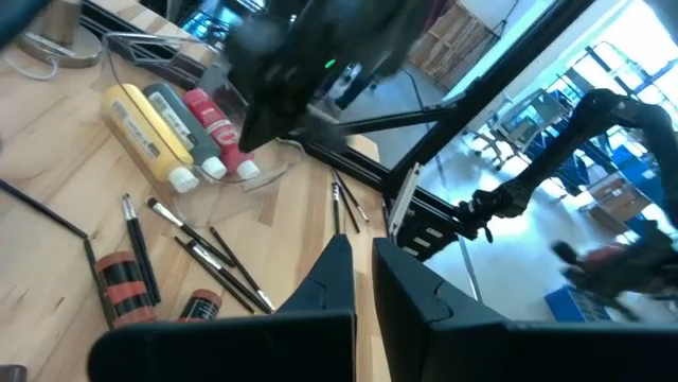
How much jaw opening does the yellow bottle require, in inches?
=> Around 2.1 inches.
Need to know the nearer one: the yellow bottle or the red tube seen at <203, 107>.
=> The yellow bottle.
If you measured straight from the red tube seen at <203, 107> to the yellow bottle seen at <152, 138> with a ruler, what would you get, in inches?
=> Around 4.0 inches.
